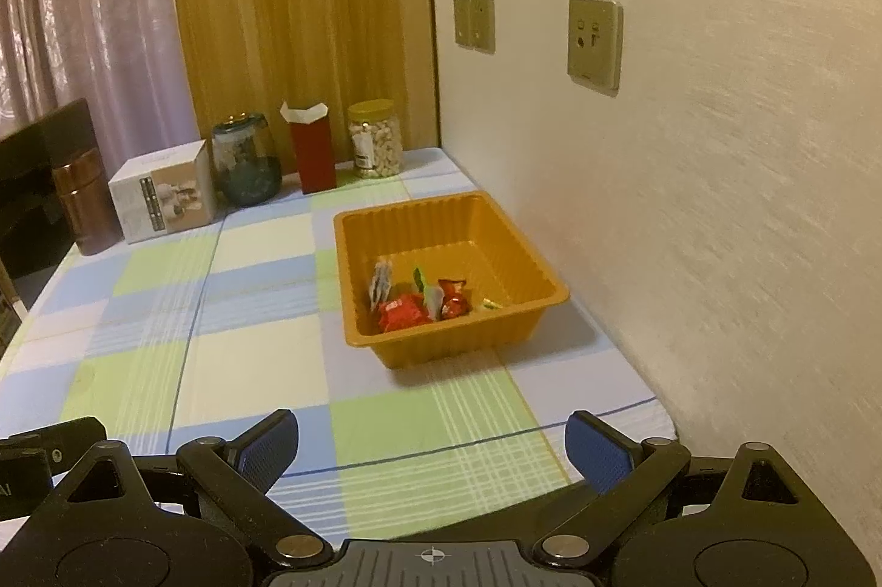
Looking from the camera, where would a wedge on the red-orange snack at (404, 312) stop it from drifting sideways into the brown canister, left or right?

left

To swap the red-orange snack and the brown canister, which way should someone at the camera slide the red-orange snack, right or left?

left

